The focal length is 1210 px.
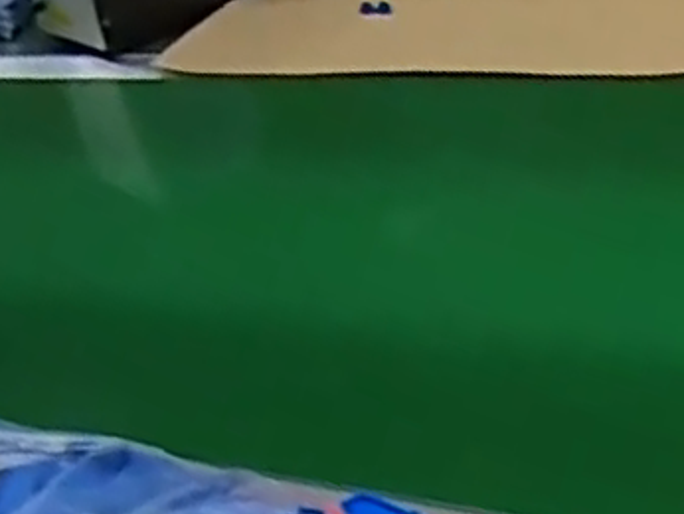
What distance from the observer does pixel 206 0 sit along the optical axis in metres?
1.081

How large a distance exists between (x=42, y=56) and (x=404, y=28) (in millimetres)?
357

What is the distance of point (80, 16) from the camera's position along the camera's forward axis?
3.368 ft

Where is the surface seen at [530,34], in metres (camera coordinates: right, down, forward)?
(0.153, -0.180, 0.985)

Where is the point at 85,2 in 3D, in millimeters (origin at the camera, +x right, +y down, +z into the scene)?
(-216, -214, 1011)

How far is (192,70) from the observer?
0.986 m

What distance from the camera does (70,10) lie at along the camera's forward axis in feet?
3.408

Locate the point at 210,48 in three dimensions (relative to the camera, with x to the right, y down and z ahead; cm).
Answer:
(-10.9, -17.3, 100.0)

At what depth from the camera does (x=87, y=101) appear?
3.657ft

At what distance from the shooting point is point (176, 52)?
3.261 feet

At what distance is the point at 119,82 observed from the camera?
41.55 inches

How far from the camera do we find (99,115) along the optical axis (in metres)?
1.128

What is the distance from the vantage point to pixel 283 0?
1.050 m
